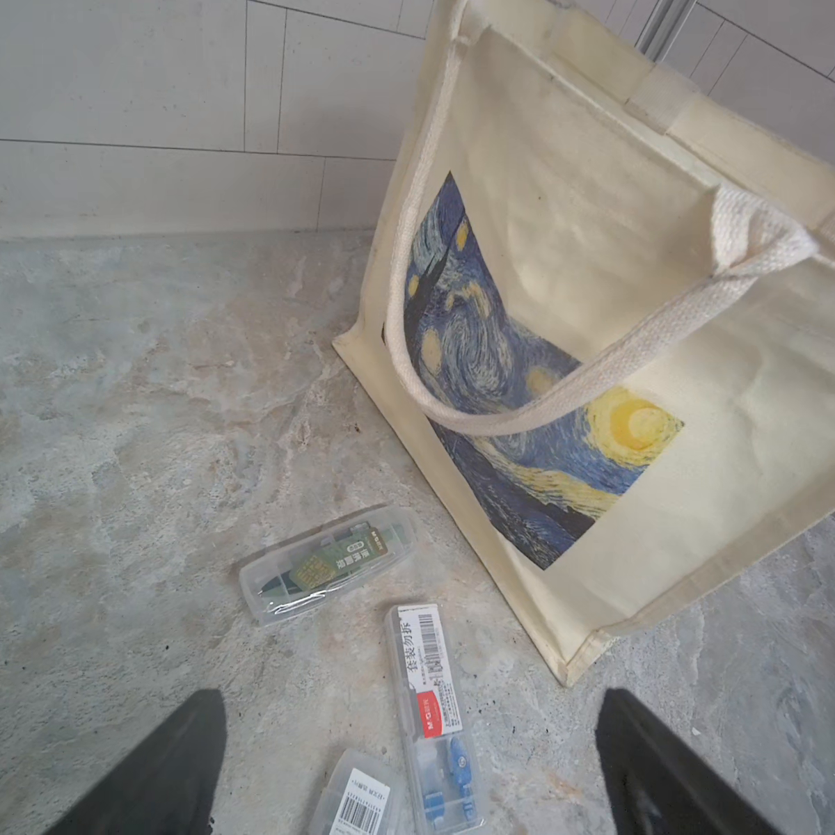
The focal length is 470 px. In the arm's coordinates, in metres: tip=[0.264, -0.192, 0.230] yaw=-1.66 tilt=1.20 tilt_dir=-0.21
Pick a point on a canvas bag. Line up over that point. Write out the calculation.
Canvas bag: pixel (691, 328)
Where the gripper would land: (294, 807)
Error right in the image ≈ 0.097 m
Error up in the image ≈ 0.116 m
Image right, in the arm's axes = (cos(yaw), sin(yaw)) = (cos(-1.66), sin(-1.66)) = (-0.089, -0.996)
Image up, in the arm's axes = (-sin(yaw), cos(yaw)) = (0.996, -0.089)
Move = error right * image right + error up * image up = 0.097 * (-0.089, -0.996) + 0.116 * (0.996, -0.089) = (0.107, -0.107) m
Target = tip + move = (0.264, -0.192) + (0.107, -0.107) = (0.371, -0.299) m
Length of the move = sqrt(0.107^2 + (-0.107)^2) = 0.151 m
Lined up before the move (within 0.02 m)? 0.151 >= 0.02, so no
